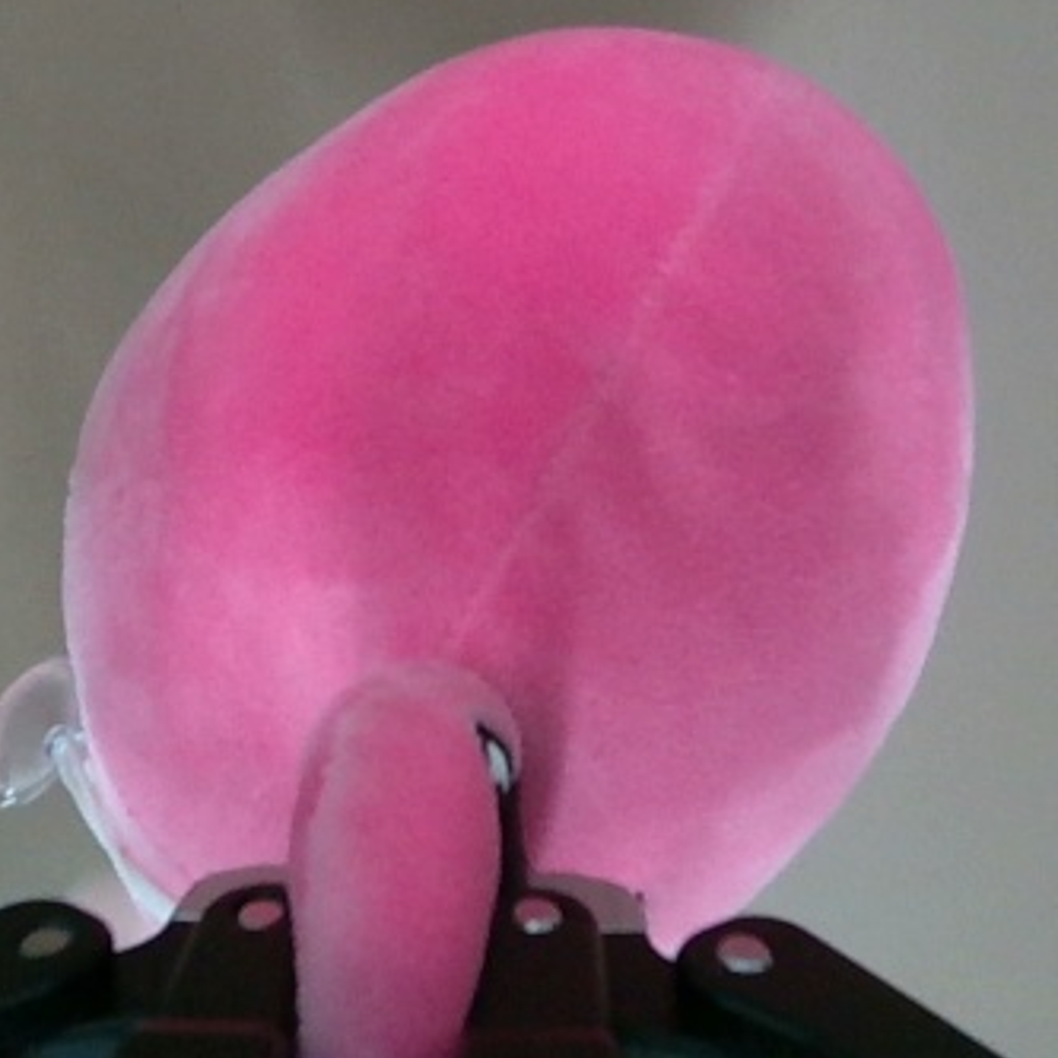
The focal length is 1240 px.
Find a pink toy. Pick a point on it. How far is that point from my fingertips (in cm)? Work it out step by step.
Where the fingertips would meet: at (430, 879), depth ~ 16.4 cm
Pink toy: at (544, 424), depth ~ 18.8 cm
Ahead = object depth - fingertip depth = 18.8 - 16.4 = 2.4 cm
Right of the fingertips ~ 1.6 cm
Down from the fingertips ~ -6.1 cm
Straight-line distance = sqrt(ahead**2 + right**2 + down**2) = sqrt(2.4**2 + 1.6**2 + (-6.1)**2) = 6.7 cm
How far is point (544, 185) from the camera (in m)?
0.202
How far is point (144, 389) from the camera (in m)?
0.213
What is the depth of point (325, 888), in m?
0.124
